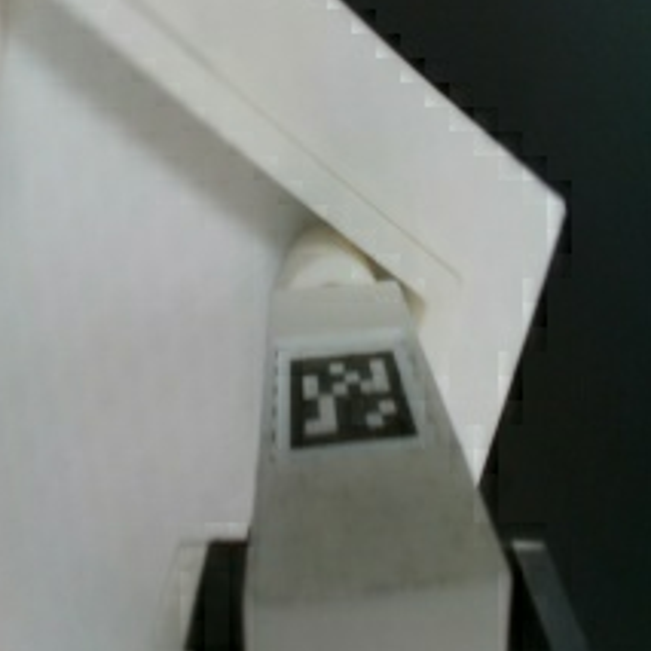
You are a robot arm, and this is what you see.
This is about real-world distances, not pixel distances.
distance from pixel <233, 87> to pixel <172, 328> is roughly 2.1 in
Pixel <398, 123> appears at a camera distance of 4.6 in.
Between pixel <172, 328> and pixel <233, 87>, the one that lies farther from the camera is pixel <172, 328>.
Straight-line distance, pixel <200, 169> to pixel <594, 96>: 4.7 in.
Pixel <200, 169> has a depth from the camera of 5.6 in.
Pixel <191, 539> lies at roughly 6.4 in from the camera.
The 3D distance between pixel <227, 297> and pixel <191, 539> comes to 1.9 in.
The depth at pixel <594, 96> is 5.8 in.
